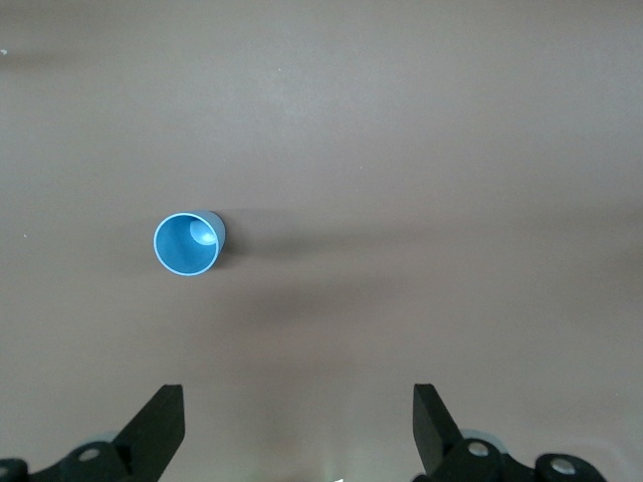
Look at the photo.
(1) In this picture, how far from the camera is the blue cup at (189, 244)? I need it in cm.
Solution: 56.0 centimeters.
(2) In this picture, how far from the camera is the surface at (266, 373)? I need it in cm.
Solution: 63.7 centimeters.
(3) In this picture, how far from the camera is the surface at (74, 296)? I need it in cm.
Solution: 58.9 centimeters.
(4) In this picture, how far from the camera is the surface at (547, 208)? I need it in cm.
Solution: 60.1 centimeters.
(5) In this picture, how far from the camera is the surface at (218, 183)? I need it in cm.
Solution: 56.4 centimeters.
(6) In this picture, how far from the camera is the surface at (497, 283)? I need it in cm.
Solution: 62.5 centimeters.
